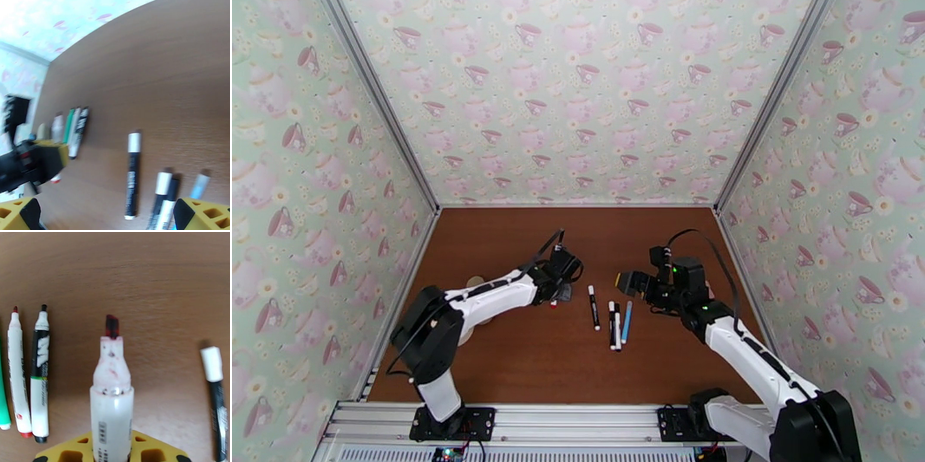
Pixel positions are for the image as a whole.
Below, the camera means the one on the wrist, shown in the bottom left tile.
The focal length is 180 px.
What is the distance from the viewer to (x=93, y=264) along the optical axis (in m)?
0.169

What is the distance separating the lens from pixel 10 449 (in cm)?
15.1

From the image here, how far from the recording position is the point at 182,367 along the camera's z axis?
0.161 m

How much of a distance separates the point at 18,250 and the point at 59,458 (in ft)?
0.736

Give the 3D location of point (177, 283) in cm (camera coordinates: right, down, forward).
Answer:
(6.6, -6.7, 16.9)

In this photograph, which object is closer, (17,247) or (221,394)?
(221,394)

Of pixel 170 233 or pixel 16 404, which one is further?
pixel 170 233

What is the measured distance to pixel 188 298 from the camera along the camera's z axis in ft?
0.549

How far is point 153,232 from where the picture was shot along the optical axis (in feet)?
0.572

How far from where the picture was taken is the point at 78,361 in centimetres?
16.1

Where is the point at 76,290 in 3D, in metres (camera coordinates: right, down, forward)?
(-0.038, -0.056, 0.166)

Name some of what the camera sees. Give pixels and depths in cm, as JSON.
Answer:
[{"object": "white-barrelled marker", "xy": [111, 407], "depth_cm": 5.4}, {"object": "brown table", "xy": [164, 278], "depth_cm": 16.9}, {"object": "black-and-white pen", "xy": [40, 379], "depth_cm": 14.4}]

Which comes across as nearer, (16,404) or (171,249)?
(16,404)

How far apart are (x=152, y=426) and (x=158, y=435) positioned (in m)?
0.012

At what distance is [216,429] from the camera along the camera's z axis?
0.147 m

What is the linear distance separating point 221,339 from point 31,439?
22.9 centimetres

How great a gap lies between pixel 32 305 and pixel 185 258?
17.6 centimetres

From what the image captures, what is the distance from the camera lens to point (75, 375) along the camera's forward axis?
0.524ft
